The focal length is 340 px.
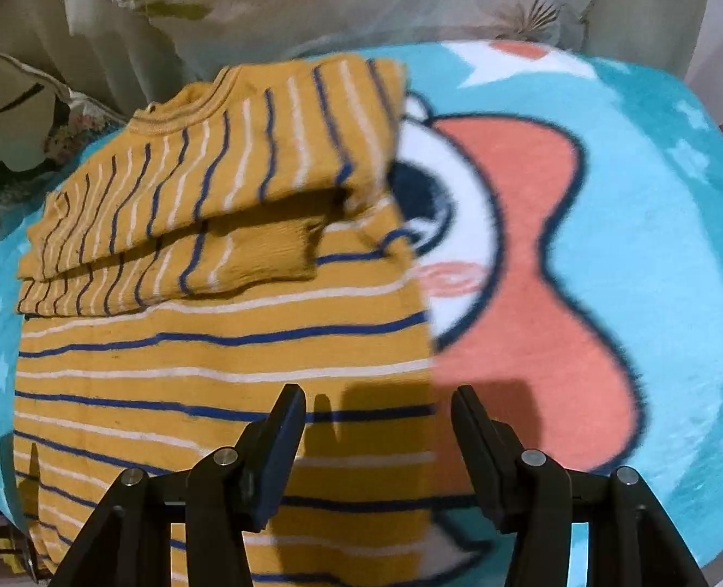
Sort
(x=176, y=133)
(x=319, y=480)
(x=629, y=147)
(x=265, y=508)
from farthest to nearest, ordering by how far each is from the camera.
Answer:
(x=176, y=133), (x=629, y=147), (x=319, y=480), (x=265, y=508)

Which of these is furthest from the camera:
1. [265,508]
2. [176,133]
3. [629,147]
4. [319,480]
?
[176,133]

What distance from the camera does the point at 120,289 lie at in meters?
0.20

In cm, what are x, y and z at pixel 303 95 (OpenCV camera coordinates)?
(-4.6, -15.1, 22.3)

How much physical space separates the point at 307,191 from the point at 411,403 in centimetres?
12.9

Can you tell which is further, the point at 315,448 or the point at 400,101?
the point at 400,101

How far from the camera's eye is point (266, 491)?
2.84 inches

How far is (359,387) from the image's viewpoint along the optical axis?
0.16 meters

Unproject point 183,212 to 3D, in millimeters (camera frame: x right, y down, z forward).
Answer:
(-116, -53, 192)

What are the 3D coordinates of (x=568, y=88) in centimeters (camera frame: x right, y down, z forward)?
(17.8, -18.2, 21.4)

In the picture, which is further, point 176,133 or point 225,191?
point 176,133

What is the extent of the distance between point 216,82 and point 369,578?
38.4 cm

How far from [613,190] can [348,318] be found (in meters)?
0.20

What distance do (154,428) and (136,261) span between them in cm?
12.2

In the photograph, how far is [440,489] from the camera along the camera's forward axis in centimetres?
13.5

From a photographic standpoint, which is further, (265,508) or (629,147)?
(629,147)

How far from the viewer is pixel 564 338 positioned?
15.1 cm

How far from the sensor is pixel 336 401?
6.19 inches

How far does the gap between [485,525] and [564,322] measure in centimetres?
11.1

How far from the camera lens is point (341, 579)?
0.401 ft

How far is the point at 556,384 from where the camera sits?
0.469 ft

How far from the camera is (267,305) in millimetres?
178

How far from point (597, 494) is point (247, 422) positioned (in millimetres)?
155
